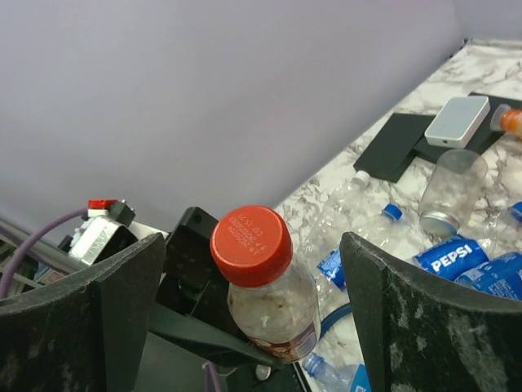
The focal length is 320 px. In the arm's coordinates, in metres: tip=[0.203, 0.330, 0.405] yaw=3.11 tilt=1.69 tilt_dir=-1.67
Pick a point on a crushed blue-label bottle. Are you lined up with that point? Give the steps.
Crushed blue-label bottle: pixel (459, 253)
Spot straight below the gripper: (254, 243)
Gap right in the image ~ 0.099 m
Gap up in the image ~ 0.169 m, after correcting for the viewing angle (in raw pixels, the point is below the landing spot)
Image right, in the arm's axes = (cos(yaw), sin(yaw)) = (cos(3.11), sin(3.11)) = (-1.000, 0.032)
Image up, in the arm's axes = (-sin(yaw), cos(yaw)) = (-0.032, -1.000)
Move = gap right * image right + gap up * image up = 0.099 * (-1.000, 0.032) + 0.169 * (-0.032, -1.000) = (-0.104, -0.166) m
Goal = tip + move = (0.203, 0.330) + (-0.104, -0.166) = (0.099, 0.164) m
Distance to move = sqrt((-0.104)**2 + (-0.166)**2) = 0.196 m
Lined up (within 0.02 m)? 0.196 >= 0.02, so no
